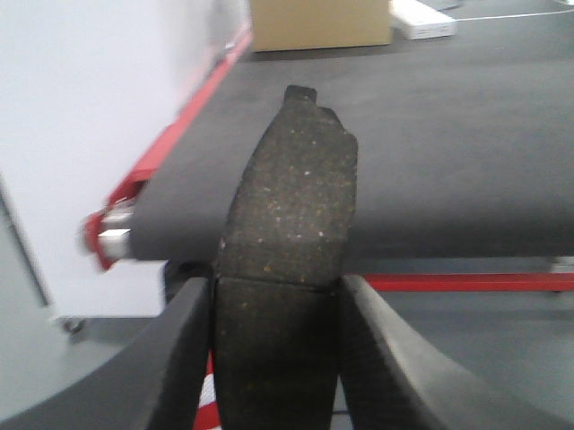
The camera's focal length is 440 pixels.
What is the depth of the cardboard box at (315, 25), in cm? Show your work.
Actual size ≈ 42.3 cm
Edge pixels: (252, 25), (389, 25)
Size in pixels = 389 − 252 = 137 px
Distance from the camera = focal length × actual size ÷ size in pixels = 440 × 42.3 ÷ 137 = 135.9 cm
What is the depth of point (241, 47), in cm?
157.5
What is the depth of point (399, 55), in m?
1.270
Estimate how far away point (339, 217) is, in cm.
13.3
